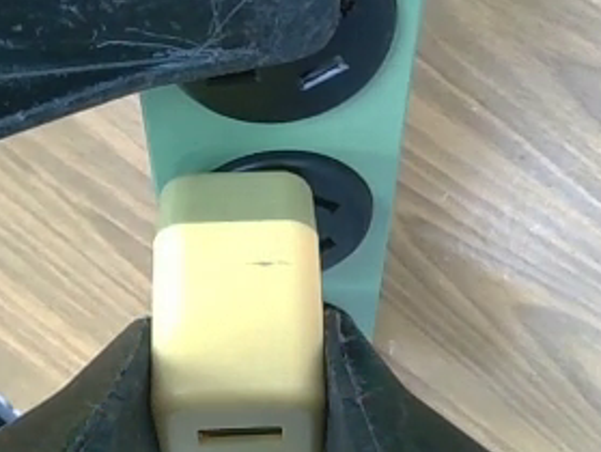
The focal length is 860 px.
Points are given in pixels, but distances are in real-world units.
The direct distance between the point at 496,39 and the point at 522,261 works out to 6.8 centimetres.
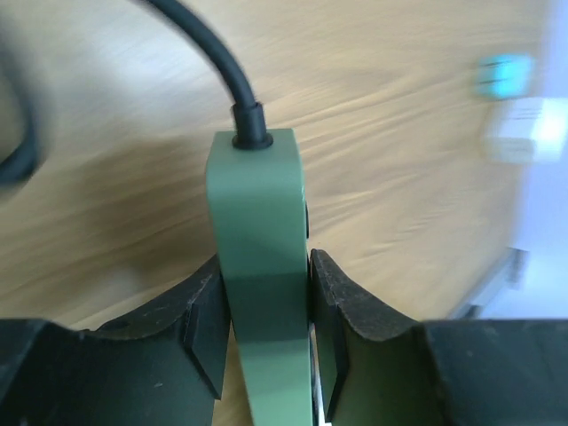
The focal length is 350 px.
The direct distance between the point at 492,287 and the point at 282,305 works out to 56.2 centimetres.
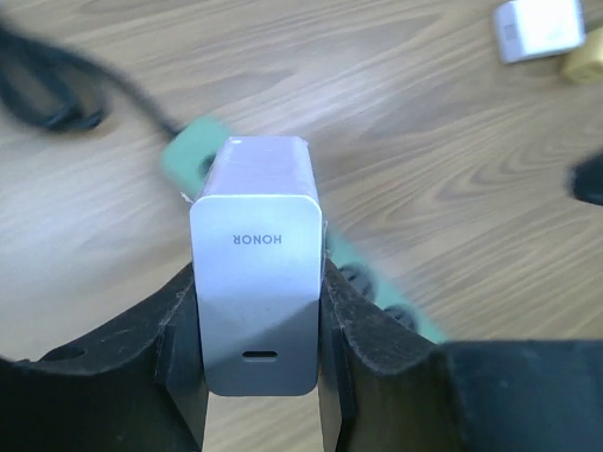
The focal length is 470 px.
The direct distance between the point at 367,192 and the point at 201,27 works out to 16.9 centimetres.
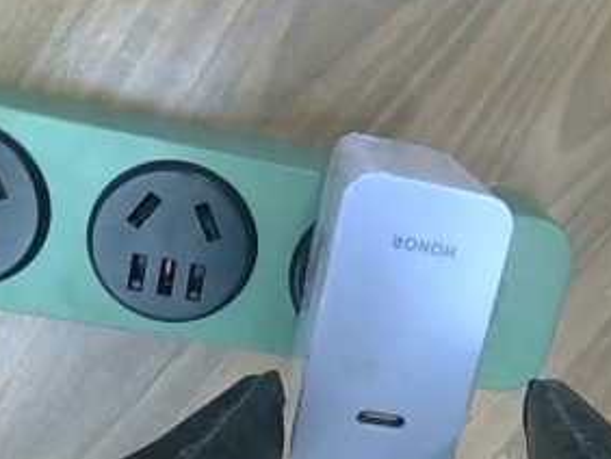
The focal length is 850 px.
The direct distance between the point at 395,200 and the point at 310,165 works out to 6.5 centimetres.
